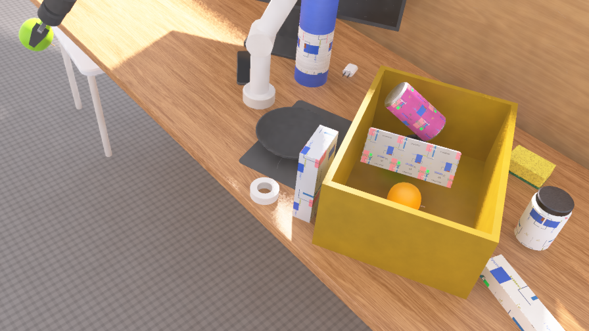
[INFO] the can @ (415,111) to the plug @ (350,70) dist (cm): 38.6
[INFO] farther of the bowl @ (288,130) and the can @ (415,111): bowl
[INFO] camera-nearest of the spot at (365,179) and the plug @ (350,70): spot at (365,179)
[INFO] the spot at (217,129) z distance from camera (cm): 124.6
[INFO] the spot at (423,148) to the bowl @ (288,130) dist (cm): 34.8
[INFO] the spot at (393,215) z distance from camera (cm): 89.8
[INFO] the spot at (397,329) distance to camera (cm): 91.7
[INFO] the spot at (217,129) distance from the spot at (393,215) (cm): 51.9
